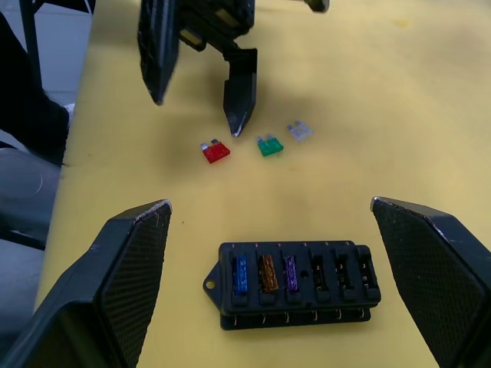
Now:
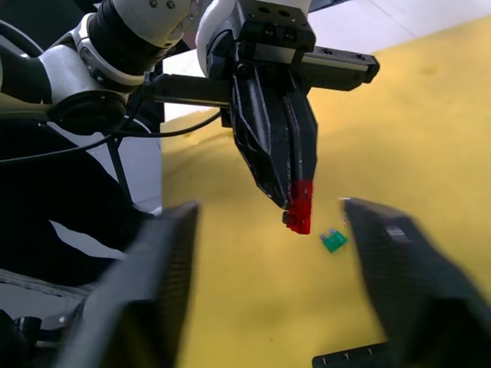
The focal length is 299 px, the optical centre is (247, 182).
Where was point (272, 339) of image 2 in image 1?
[182, 223]
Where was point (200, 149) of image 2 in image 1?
hidden
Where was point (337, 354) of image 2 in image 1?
[248, 245]
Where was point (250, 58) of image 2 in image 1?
out of view
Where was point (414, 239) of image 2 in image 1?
on the gripper
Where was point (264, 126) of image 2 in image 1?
moved
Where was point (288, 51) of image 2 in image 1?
out of view
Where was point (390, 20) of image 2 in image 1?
out of view
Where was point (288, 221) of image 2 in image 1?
on the gripper
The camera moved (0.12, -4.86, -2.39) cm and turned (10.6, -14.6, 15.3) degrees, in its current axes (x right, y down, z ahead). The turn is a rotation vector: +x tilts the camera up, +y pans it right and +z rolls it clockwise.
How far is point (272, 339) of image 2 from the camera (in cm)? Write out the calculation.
Match in image 1: (182, 223)
Lens distortion: small
Without the rotation = (182, 223) rotated by (-10.6, 14.6, -15.3) degrees = (278, 286)
Parallax in y = 286 − 339 = -53 px
Pixels from centre = 286 − 182 = 104 px
Depth = (focal length × move down − pixels from centre × move ahead) ÷ parallax = (299 × (-4.86) − 104 × (-2.39)) ÷ (-53) = (-1453.14 − (-248.56)) ÷ (-53) = -1204.58 ÷ (-53) = 22.7 cm
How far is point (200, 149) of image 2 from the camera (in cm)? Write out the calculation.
Match in image 1: hidden, so can't triangulate
Depth ≈ 36.6 cm
